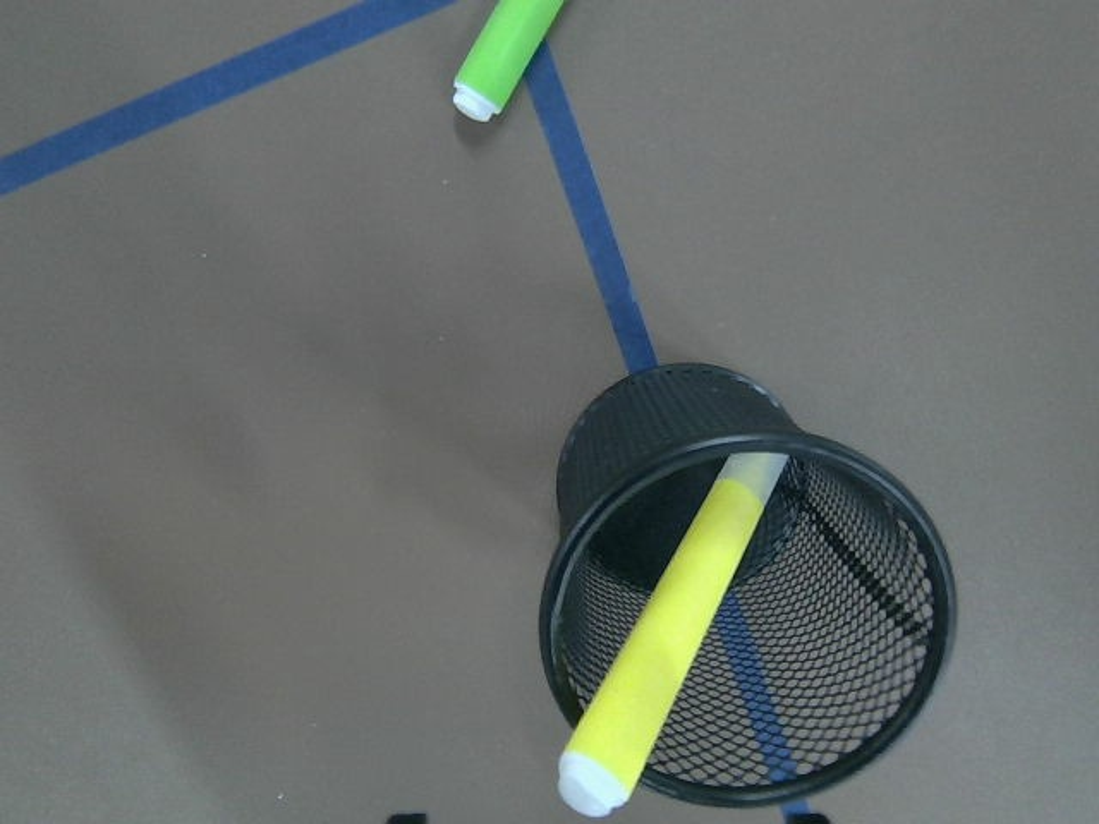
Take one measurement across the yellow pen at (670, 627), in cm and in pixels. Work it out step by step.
True span ≈ 1.5 cm
Opposite edges: (641, 613), (701, 643)
Apparent span = √((701 - 641)² + (643 - 613)²) = 67 px
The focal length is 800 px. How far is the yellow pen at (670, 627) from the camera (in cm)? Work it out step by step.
Depth = focal length · true span / apparent span = 800 · 1.5 / 67 = 17.9 cm
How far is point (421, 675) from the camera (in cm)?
28.3
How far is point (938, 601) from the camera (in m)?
0.170
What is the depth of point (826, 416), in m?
0.259
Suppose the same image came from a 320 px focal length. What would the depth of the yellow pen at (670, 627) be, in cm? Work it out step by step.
Depth = focal length · true span / apparent span = 320 · 1.5 / 67 = 7.2 cm
